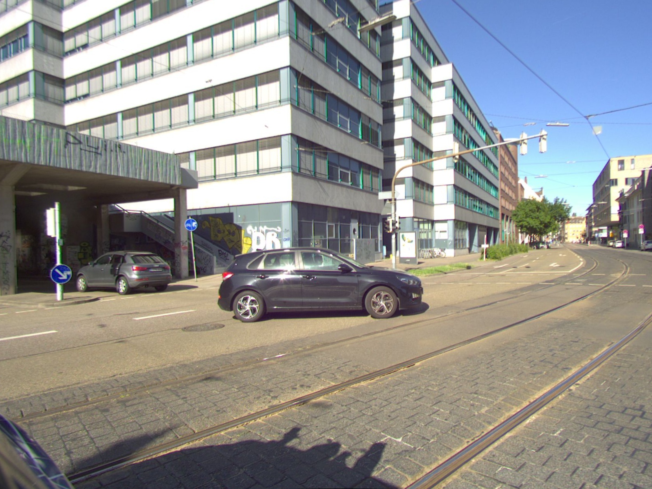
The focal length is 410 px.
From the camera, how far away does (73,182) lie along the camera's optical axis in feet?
61.9

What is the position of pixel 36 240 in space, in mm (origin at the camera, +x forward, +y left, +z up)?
(30028, 20662, 303)

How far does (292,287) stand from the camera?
26.1ft

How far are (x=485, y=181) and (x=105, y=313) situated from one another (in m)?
62.3

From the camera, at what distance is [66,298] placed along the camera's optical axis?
15451mm

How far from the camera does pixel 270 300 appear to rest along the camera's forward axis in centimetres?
803

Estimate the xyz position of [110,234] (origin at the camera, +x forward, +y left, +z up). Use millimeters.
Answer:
(26655, 13755, 587)

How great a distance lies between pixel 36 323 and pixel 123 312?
1951 millimetres

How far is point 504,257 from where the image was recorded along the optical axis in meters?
43.5

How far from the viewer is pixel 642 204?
231 feet

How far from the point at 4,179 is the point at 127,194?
8.42m

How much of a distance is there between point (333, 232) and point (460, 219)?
24123 millimetres

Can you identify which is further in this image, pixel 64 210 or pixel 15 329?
pixel 64 210

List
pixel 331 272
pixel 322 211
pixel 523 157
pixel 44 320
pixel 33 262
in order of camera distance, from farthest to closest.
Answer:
pixel 33 262
pixel 322 211
pixel 523 157
pixel 44 320
pixel 331 272

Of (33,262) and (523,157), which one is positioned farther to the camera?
(33,262)

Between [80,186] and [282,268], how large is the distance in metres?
16.0

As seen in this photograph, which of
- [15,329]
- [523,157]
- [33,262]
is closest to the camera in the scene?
[15,329]

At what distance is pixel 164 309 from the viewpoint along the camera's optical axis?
37.5ft

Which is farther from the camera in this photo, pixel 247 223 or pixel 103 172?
pixel 247 223

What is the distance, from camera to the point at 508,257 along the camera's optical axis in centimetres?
4577

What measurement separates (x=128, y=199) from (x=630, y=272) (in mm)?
27360

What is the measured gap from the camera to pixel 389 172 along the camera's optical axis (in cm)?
3968

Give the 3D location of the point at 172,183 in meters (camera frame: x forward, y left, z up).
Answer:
(19.97, 7.39, 2.86)
